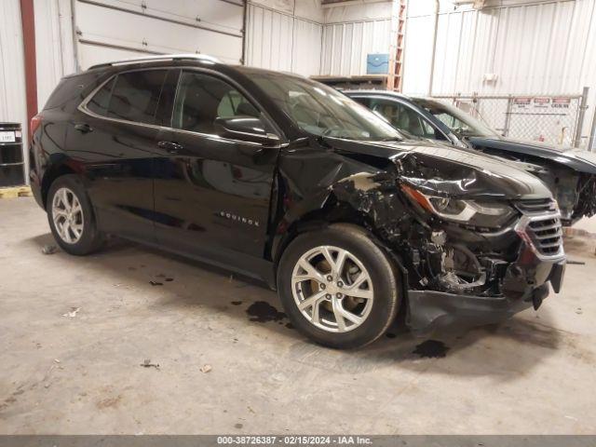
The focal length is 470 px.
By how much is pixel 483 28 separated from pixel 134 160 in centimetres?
991

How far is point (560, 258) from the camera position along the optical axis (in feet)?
8.16

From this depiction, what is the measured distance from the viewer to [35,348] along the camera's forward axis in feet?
8.39

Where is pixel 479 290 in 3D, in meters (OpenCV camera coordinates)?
(0.90, 0.33, 2.34)

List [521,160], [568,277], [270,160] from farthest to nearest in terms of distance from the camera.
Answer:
[521,160]
[568,277]
[270,160]

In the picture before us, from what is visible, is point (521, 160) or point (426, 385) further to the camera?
point (521, 160)

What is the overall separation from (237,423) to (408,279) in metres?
1.06

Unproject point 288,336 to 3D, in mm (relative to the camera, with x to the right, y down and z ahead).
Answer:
(-59, 684, 2832)

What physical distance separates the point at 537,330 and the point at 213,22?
948 cm

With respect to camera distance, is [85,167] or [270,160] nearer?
[270,160]

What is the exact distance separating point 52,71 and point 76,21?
0.93m

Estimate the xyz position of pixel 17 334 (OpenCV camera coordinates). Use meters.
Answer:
(-1.62, 0.64, 2.71)

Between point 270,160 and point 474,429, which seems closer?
point 474,429

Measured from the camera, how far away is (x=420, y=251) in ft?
7.72

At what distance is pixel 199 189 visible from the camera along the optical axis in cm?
304

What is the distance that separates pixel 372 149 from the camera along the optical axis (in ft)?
8.25

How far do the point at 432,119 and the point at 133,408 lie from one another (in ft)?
14.8

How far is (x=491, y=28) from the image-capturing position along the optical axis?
10578 millimetres

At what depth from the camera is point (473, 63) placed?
35.9 feet

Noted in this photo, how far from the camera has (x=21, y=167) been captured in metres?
7.41

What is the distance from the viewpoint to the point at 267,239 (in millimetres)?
2812

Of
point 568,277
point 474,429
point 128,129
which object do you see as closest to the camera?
point 474,429

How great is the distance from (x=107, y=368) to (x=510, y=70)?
10737 mm
